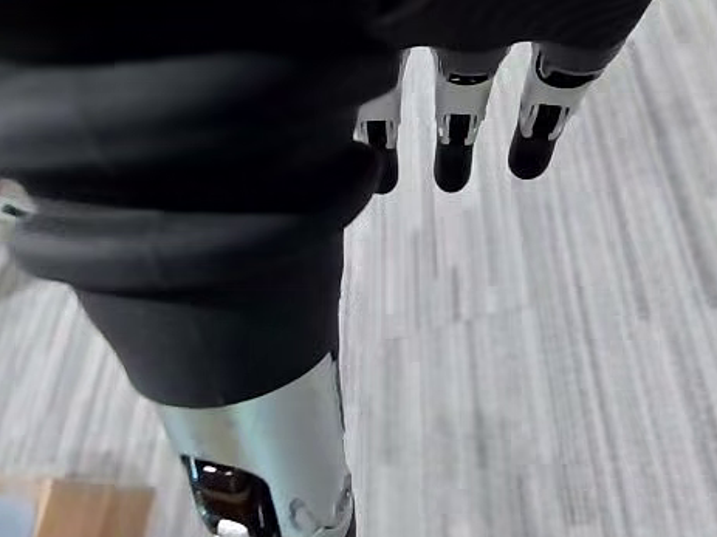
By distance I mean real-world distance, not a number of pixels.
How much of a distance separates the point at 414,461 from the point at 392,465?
41 millimetres

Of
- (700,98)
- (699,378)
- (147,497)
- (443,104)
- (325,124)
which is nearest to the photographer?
(325,124)

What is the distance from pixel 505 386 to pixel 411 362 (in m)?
0.170

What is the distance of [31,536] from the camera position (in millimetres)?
861

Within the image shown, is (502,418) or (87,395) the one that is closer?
(502,418)

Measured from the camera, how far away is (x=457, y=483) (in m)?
0.634

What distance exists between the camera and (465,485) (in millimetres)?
626

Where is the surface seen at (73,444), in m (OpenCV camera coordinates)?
(-0.786, 0.491, 1.371)

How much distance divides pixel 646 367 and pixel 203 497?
0.603 meters

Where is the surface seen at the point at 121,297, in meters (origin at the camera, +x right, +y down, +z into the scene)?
(-0.026, 0.003, 0.056)

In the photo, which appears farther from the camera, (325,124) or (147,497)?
(147,497)

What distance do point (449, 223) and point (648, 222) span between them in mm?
313

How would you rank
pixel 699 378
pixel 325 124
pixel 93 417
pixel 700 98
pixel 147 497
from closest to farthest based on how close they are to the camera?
pixel 325 124 < pixel 699 378 < pixel 700 98 < pixel 147 497 < pixel 93 417

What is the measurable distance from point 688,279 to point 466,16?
62.1cm

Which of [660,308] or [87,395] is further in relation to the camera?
[87,395]

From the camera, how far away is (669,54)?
26.58 inches

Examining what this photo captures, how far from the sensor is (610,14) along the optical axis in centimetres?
7.2

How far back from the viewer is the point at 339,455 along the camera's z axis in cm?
7.8

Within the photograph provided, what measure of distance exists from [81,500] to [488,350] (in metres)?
0.807

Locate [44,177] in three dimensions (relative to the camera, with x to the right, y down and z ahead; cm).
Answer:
(-3.4, -1.0, 5.5)

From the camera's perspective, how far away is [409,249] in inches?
33.63

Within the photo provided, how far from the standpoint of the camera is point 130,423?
4.020 feet

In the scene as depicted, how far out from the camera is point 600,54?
0.313ft
